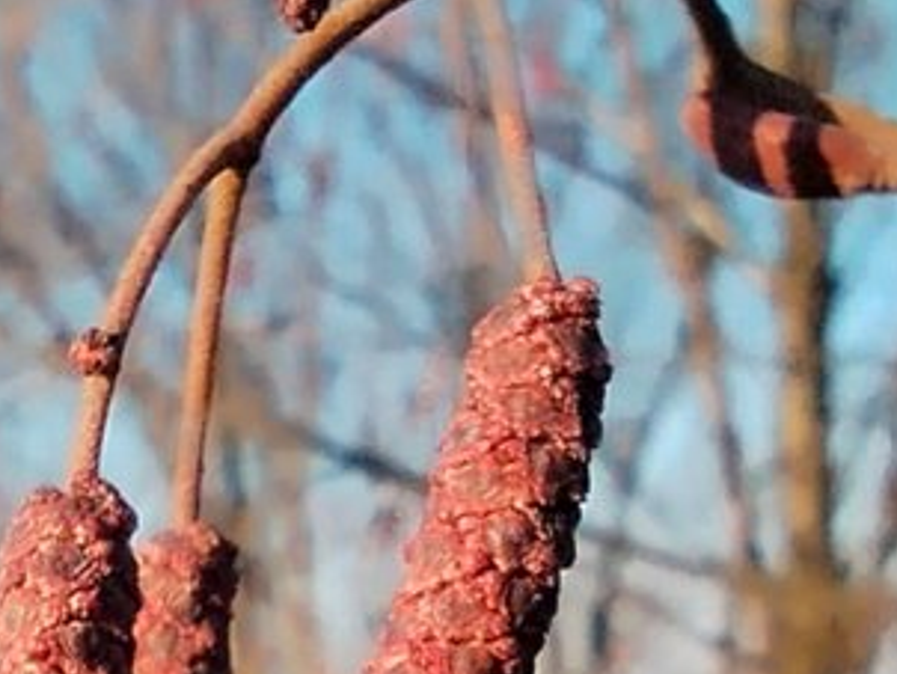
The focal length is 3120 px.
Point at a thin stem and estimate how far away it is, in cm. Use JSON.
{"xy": [206, 339], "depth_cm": 15.3}
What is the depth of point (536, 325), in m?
0.141
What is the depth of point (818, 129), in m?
0.185
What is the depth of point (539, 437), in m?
0.140
